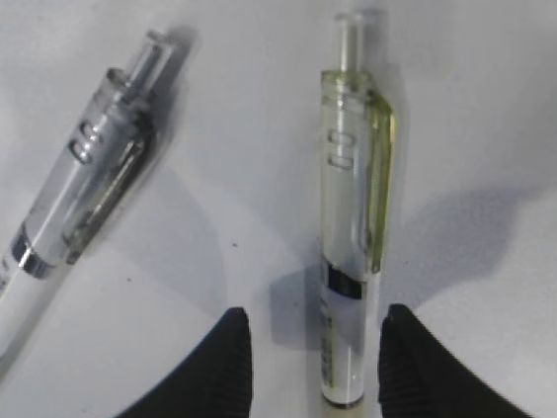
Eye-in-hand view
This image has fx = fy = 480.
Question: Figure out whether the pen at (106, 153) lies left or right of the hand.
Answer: Left

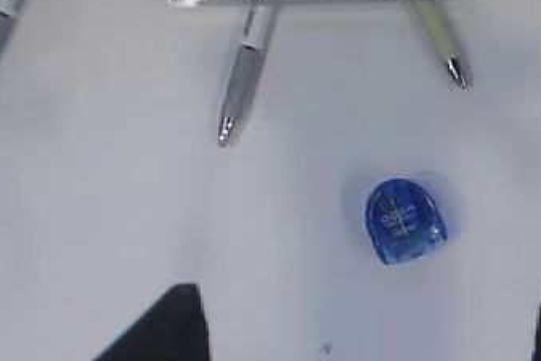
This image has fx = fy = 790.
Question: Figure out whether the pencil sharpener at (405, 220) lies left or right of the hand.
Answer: Right

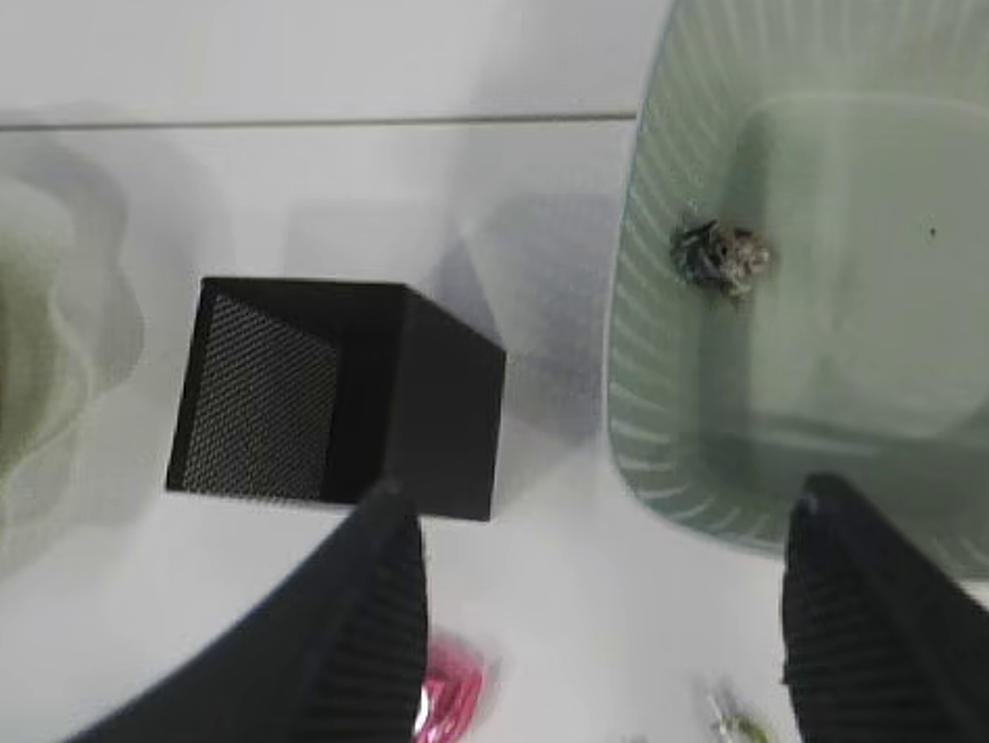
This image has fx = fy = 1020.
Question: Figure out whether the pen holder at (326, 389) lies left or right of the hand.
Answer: Left

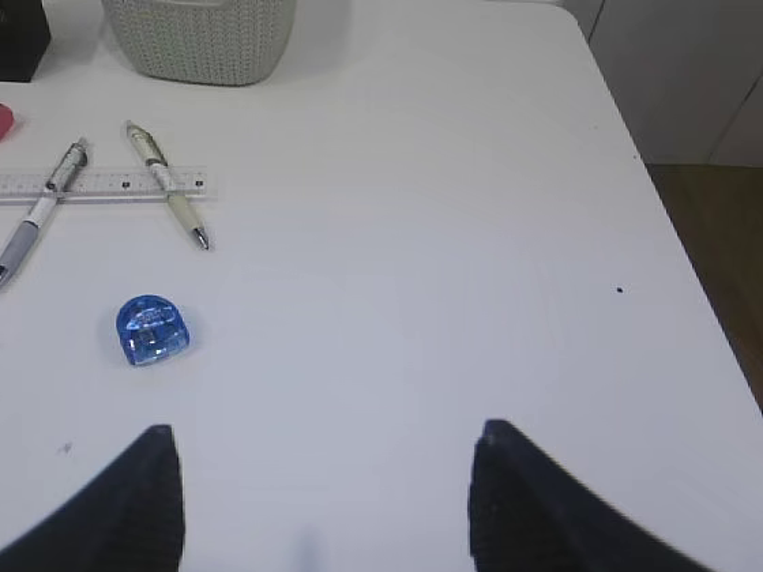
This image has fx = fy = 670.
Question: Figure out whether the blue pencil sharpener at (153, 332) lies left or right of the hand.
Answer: Left

